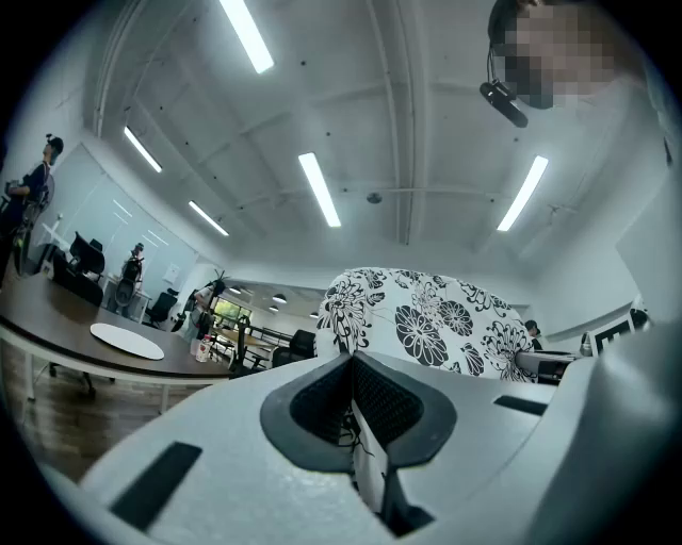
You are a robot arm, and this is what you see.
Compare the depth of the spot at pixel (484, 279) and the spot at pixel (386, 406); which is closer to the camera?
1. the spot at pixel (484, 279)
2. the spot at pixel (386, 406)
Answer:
2
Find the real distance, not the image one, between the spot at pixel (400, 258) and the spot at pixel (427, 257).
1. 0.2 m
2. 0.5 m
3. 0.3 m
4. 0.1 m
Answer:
2
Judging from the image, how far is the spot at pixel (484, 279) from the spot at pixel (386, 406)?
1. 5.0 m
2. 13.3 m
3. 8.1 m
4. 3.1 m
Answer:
4
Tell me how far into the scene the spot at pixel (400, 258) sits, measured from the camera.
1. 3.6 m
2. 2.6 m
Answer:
2
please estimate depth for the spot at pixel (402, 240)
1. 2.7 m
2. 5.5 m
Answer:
1
